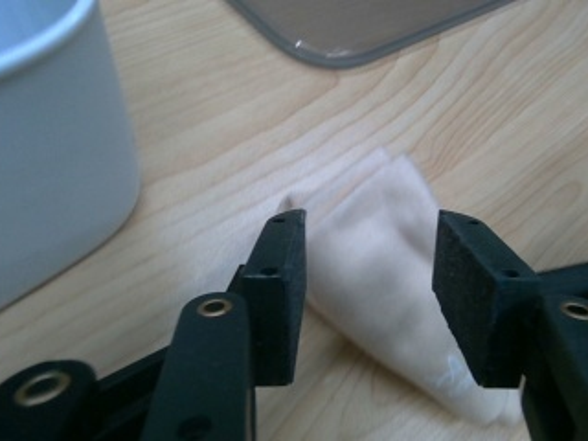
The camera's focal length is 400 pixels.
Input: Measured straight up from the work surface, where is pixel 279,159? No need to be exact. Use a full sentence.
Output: Measured up from the work surface, pixel 279,159 is at 0 in.
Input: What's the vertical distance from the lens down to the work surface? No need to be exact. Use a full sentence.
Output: The lens's height over the work surface is 5 in.
